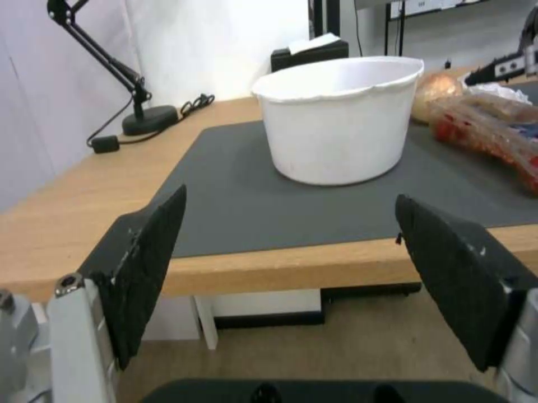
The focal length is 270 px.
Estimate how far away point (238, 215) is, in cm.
35.0
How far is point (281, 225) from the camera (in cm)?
31.9
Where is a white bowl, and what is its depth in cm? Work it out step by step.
Position in the image: (337, 113)
Opposite edges: (266, 134), (410, 110)
Span in pixels = sqrt((410 - 266)**2 + (134 - 110)**2) = 146 px
Actual span ~ 18.4 cm
Distance from the camera = focal length * actual span / span in pixels = 270 * 18.4 / 146 = 34.0 cm
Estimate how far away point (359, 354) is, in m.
1.09
